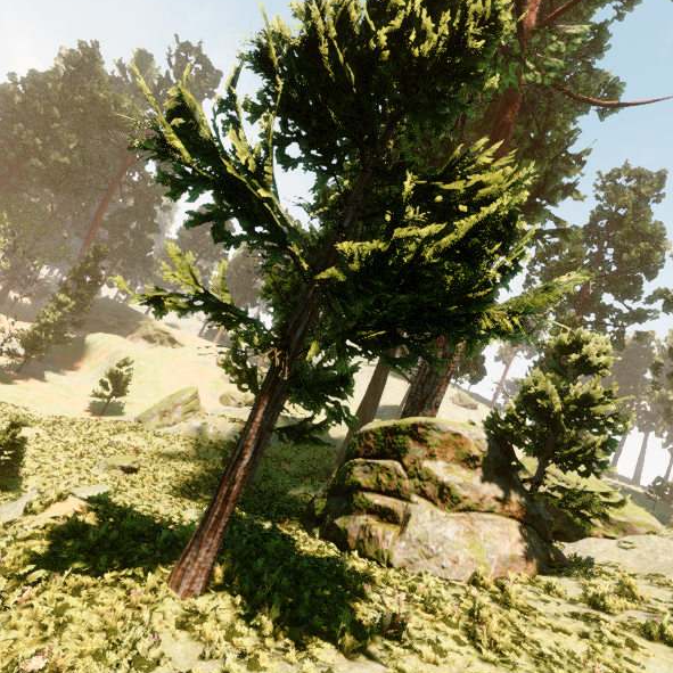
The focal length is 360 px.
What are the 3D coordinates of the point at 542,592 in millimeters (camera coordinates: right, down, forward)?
(5431, 6762, 9898)

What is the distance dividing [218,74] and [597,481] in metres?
80.5

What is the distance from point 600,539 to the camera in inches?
611

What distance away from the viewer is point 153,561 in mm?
8042

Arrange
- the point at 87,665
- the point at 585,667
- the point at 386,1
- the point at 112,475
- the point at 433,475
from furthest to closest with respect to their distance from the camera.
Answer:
1. the point at 112,475
2. the point at 433,475
3. the point at 386,1
4. the point at 585,667
5. the point at 87,665

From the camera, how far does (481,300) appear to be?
275 inches

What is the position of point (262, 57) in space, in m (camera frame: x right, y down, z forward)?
(-1.45, -5.46, 7.00)

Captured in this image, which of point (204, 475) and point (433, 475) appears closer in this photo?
point (433, 475)

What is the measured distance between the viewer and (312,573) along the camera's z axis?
9185mm

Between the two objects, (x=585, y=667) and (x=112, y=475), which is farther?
(x=112, y=475)

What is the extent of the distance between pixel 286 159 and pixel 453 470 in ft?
37.4

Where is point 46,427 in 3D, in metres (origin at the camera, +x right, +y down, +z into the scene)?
(-20.58, 6.44, 25.36)

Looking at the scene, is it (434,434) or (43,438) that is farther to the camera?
(43,438)

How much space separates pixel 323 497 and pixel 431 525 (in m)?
5.93

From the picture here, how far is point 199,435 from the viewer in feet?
108

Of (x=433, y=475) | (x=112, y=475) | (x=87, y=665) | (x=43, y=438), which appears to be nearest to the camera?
(x=87, y=665)

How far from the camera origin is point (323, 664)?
18.8ft

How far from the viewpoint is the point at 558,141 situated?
102 feet

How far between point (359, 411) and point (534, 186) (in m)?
21.7

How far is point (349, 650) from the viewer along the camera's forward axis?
20.2 feet

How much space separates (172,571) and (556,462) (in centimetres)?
1243

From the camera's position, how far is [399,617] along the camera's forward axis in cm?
752

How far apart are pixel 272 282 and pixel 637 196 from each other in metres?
41.9
